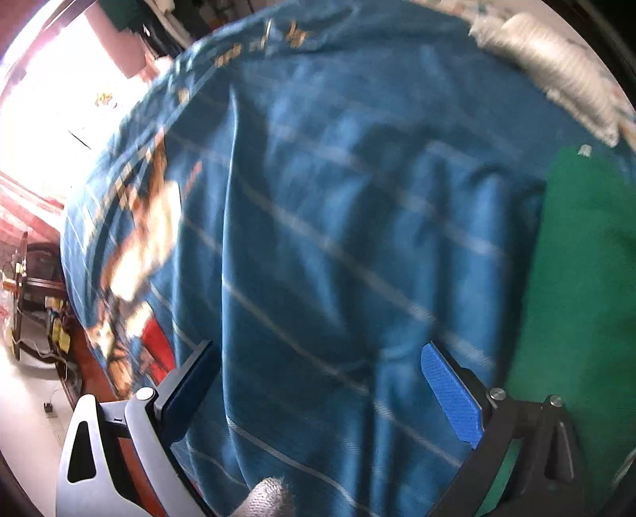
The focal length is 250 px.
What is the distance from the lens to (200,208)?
0.591ft

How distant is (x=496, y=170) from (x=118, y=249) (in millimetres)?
361

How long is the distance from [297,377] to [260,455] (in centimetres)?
6.1

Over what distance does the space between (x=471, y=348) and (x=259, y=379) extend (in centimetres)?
13.5

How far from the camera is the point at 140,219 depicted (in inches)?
7.42

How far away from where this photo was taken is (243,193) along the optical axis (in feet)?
0.559

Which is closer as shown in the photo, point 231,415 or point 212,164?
point 231,415

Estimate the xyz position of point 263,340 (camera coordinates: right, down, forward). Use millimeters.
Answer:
(-33, 43, 142)

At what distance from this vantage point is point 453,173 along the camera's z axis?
6.26 inches

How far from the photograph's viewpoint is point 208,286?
0.523 ft

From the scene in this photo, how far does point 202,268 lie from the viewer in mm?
163

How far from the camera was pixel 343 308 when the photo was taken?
0.147 metres

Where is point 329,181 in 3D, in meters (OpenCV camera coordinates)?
(0.009, -0.064, 0.170)

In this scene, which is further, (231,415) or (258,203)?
(258,203)

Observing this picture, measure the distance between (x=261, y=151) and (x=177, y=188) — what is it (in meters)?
0.086

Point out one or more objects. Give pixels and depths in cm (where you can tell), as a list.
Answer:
- white knitted cloth (557,68)
- blue sheet (338,199): 16.5 cm

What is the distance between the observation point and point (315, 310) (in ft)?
0.485

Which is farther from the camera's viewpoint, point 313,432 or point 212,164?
point 212,164
